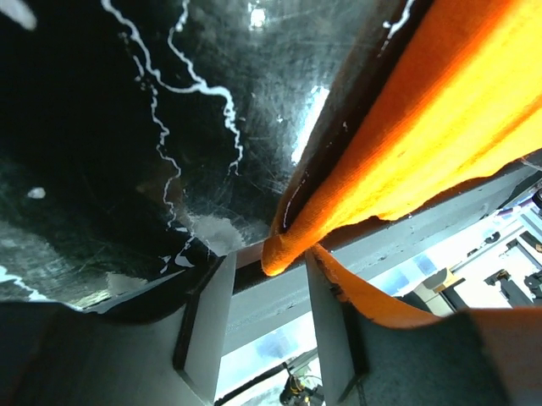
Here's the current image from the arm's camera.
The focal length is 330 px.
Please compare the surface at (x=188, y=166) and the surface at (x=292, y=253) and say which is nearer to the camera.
the surface at (x=188, y=166)
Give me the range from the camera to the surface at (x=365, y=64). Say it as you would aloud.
seven centimetres
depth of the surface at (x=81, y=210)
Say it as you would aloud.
six centimetres
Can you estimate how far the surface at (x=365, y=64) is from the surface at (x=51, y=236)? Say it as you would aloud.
seven centimetres
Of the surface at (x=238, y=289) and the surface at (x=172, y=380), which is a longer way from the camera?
the surface at (x=238, y=289)
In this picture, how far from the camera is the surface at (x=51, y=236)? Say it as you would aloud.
six centimetres
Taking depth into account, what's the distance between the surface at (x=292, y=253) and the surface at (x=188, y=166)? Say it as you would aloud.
seven centimetres
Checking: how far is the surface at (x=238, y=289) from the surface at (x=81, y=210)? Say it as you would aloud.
ten centimetres
